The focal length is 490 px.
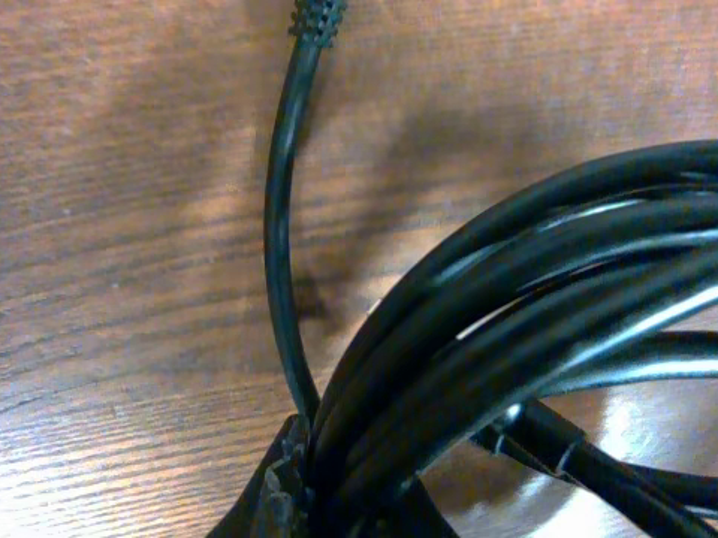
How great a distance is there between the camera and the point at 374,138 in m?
0.114

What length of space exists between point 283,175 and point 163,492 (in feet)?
0.258

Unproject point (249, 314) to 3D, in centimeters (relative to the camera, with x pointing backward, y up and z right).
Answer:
(-11.2, -1.1, -2.5)

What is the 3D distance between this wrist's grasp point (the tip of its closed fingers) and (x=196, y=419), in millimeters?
38

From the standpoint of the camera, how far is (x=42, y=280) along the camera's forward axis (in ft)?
0.338

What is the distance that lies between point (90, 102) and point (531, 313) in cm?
9.8

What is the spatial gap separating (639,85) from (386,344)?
10.2 cm

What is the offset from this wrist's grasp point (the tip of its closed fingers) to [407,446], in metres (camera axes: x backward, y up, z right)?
(0.029, 0.010, 0.010)

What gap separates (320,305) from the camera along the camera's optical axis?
0.115 m

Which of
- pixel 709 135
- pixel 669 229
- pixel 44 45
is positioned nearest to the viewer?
pixel 669 229

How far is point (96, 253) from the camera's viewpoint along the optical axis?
0.343 ft

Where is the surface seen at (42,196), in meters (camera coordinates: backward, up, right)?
(-0.102, 0.016, -0.068)

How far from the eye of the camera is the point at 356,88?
0.368 feet

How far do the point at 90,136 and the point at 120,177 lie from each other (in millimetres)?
10

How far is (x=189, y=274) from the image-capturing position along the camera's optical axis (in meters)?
0.109

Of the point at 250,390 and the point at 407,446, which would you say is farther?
the point at 250,390

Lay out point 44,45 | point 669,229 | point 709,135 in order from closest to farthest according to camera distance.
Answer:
point 669,229 → point 44,45 → point 709,135

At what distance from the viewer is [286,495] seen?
0.063m

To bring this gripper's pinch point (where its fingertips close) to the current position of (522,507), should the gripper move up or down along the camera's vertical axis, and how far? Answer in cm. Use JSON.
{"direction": "down", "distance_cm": 3.0}

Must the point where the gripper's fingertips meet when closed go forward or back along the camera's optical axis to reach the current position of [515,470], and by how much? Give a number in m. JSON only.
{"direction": "forward", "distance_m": 0.033}

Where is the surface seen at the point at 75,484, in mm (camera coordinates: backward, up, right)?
(-108, -49, -64)

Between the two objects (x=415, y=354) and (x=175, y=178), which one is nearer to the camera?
(x=415, y=354)

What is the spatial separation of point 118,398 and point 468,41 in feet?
0.382

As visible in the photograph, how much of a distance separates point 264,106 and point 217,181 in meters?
0.020

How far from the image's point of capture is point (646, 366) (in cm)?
7.0

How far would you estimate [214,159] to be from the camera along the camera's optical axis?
4.24 inches
